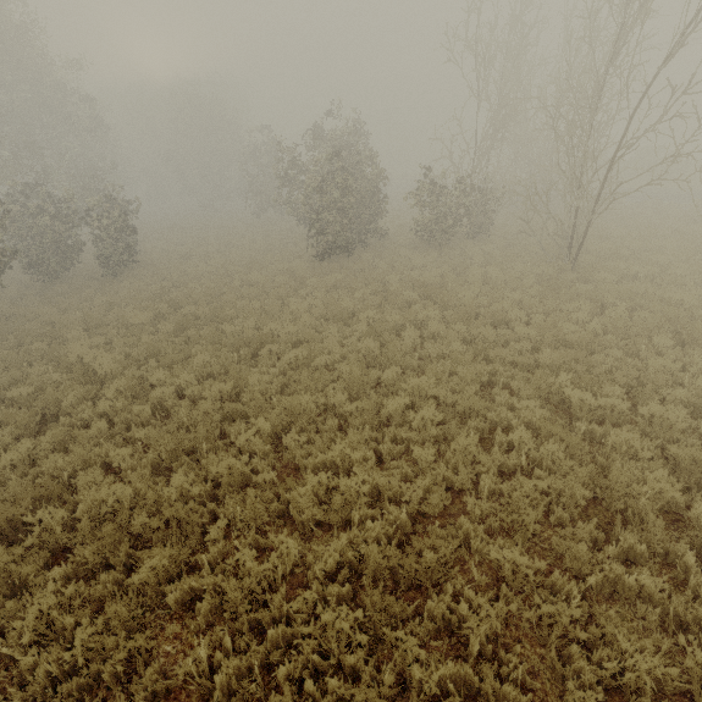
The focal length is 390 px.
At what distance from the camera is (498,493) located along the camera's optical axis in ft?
19.4

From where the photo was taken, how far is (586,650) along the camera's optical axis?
412 centimetres

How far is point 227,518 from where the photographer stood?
6.07 metres

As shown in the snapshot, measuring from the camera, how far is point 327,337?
460 inches

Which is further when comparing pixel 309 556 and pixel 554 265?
pixel 554 265

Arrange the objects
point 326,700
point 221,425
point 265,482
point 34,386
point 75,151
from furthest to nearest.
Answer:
point 75,151 > point 34,386 > point 221,425 > point 265,482 > point 326,700

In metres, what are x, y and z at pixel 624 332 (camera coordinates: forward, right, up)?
(9.80, 6.96, 0.48)

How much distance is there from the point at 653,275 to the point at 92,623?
55.5ft

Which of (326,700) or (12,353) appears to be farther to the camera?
(12,353)

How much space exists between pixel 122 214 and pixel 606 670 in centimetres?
2234

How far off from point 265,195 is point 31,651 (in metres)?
34.3

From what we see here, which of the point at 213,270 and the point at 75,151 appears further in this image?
the point at 75,151

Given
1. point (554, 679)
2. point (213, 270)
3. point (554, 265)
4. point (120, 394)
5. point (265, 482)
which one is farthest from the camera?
point (213, 270)

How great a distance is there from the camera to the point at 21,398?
9.49m

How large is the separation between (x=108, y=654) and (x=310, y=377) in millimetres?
5304

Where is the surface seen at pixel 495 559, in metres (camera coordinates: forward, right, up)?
(4.79, 1.76, -2.53)

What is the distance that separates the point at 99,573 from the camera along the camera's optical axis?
5.44 meters

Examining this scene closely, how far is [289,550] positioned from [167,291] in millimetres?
14203

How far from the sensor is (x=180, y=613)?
193 inches

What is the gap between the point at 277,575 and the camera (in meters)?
5.21

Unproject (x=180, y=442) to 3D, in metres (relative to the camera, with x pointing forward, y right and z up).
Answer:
(7.27, -3.13, -1.67)

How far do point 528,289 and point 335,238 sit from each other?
878 centimetres

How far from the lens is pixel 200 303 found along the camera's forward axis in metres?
14.2
